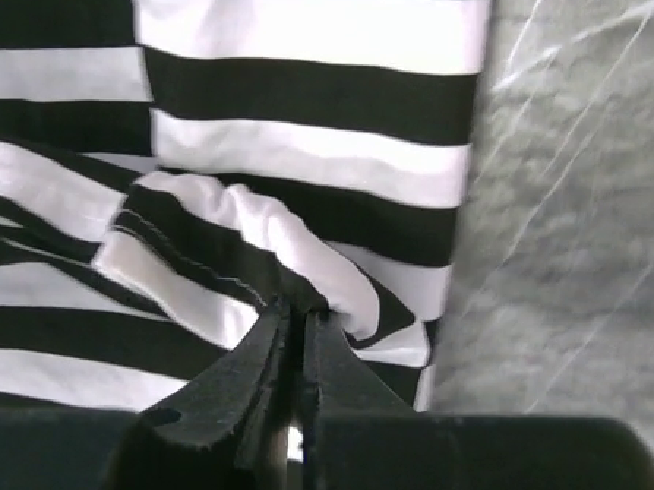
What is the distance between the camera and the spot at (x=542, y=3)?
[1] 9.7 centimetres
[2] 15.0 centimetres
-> [2] 15.0 centimetres
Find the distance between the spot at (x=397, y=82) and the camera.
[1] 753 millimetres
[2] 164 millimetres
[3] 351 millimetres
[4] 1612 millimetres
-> [2] 164 millimetres
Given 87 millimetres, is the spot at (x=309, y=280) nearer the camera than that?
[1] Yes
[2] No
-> [2] No
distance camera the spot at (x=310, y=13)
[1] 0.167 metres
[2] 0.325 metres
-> [1] 0.167 metres
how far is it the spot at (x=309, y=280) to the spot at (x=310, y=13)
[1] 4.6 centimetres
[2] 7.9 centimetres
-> [2] 7.9 centimetres
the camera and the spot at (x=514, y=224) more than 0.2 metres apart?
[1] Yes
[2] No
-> [2] No
